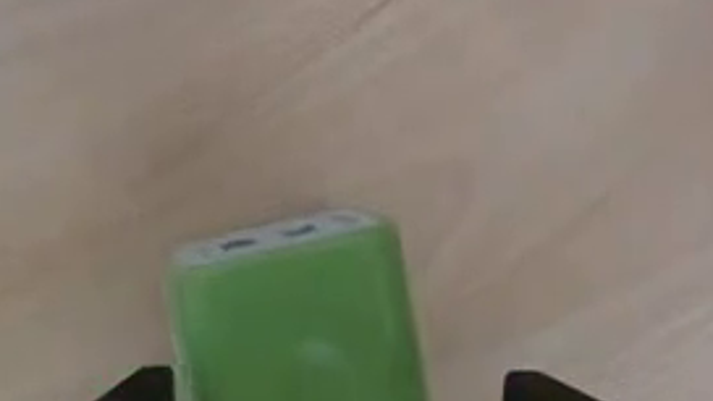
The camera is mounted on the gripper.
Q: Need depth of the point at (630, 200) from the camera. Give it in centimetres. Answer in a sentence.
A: Seen from the camera, the point at (630, 200) lies at a depth of 15.4 centimetres.
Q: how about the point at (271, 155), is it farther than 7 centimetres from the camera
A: Yep.
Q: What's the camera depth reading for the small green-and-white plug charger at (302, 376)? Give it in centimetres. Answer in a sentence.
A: The range from the camera to the small green-and-white plug charger at (302, 376) is 11.0 centimetres.
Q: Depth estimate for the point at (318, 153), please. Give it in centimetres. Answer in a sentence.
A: The point at (318, 153) has a depth from the camera of 14.1 centimetres.
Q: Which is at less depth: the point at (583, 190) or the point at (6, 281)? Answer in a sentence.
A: In this photo, of the point at (583, 190) and the point at (6, 281), the one closer to the camera is the point at (6, 281).
